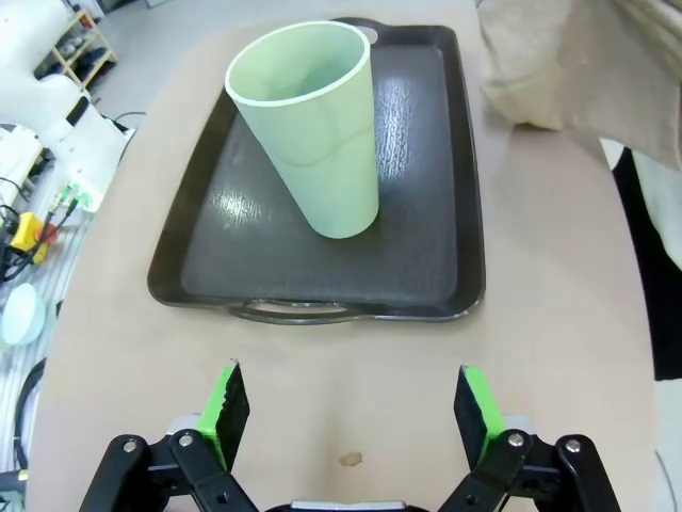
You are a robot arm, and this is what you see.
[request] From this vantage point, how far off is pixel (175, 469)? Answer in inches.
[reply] roughly 3.3 in
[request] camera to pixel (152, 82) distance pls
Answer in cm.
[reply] roughly 214.5 cm
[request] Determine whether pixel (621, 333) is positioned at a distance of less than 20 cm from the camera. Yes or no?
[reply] no
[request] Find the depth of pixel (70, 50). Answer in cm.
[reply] roughly 202.8 cm
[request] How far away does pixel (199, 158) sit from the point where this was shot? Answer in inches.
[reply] roughly 15.2 in
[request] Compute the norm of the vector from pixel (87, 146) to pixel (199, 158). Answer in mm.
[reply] roughly 331 mm
